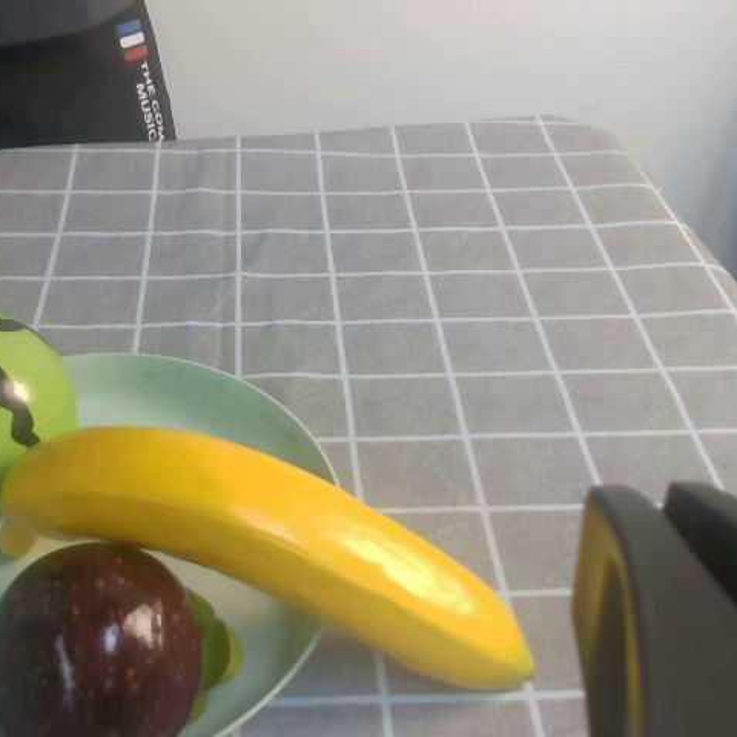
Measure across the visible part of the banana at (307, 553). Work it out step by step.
Actual size ≈ 16.9 cm
Edge pixels: (13, 467), (510, 613)
Size in pixels = √((510 - 13)² + (613 - 467)²) = 518 px
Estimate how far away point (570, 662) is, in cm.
32.6
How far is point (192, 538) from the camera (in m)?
0.28
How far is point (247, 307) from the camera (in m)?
0.47
